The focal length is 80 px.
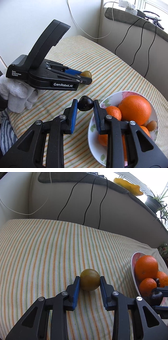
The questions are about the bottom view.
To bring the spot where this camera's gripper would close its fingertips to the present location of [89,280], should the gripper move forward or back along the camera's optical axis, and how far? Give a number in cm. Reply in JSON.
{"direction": "back", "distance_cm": 2.3}

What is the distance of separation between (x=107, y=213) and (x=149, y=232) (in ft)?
1.346

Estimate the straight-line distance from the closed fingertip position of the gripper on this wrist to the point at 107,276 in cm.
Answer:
4.4

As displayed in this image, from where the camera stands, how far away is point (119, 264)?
0.591 ft

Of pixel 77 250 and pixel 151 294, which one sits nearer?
pixel 151 294

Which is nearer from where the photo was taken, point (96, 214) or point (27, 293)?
point (27, 293)

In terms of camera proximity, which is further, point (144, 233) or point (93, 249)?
point (144, 233)

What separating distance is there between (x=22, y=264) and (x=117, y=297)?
0.154 meters

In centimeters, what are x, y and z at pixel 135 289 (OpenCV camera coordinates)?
(11.8, 7.9, 14.4)

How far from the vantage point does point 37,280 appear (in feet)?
0.354

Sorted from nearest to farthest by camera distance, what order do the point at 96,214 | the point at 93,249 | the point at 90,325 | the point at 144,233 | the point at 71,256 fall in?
the point at 90,325 < the point at 71,256 < the point at 93,249 < the point at 96,214 < the point at 144,233

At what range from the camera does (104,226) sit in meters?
0.431

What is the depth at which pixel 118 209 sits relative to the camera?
33.6 centimetres

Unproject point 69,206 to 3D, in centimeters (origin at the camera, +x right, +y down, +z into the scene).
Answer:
(-6.8, -22.4, 30.8)

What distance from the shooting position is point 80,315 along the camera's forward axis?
0.093 m

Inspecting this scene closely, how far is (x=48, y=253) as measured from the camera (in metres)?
0.143

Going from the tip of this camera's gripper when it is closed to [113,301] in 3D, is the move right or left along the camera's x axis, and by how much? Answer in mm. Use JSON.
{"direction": "right", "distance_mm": 21}

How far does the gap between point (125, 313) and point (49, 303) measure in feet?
0.240

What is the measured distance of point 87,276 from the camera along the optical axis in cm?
10.9

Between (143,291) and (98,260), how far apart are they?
4.60 inches

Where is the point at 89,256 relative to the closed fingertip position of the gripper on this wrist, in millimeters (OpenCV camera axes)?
(3, -36, 39)

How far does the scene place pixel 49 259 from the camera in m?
0.137

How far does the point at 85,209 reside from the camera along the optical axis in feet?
1.072

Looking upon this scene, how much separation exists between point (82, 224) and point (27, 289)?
0.376 meters

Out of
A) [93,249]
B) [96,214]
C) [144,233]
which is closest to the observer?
[93,249]

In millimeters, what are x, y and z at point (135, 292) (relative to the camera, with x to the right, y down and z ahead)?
(117, 84, 139)
